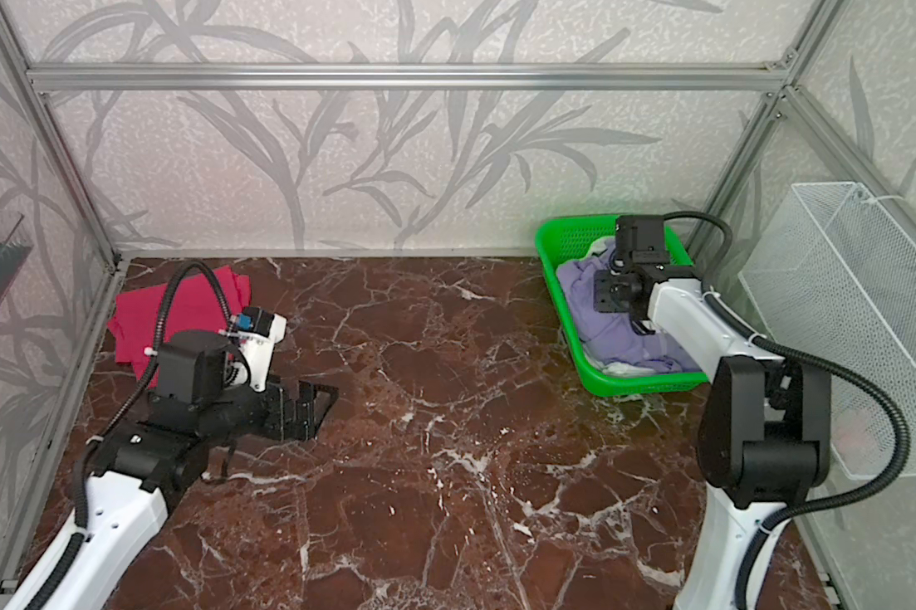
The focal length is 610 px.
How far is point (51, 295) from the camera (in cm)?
108.5
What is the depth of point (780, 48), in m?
0.959
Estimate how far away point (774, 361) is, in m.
0.576
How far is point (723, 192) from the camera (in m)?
1.140
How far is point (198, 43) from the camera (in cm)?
94.9
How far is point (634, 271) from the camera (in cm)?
78.1
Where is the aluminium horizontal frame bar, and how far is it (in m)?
(704, 75), 0.968 m
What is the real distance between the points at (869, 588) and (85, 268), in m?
1.388
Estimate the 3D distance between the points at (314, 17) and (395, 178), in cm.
32.9
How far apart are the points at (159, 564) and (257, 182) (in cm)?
67.1
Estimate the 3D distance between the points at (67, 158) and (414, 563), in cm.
88.6
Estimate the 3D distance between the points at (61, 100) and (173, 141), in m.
0.186
